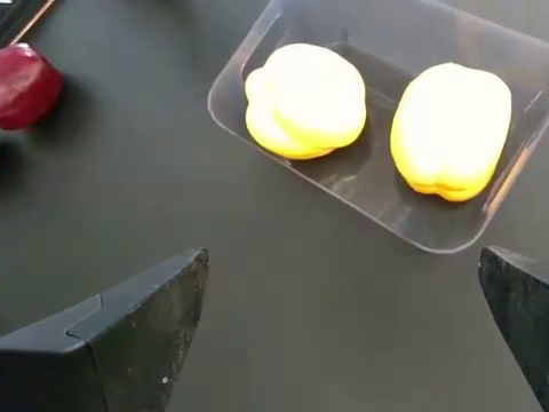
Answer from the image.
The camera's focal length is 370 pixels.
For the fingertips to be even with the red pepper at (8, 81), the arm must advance 28.4 centimetres.
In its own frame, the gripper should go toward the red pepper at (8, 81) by 31.5 centimetres left and 4.3 centimetres up.
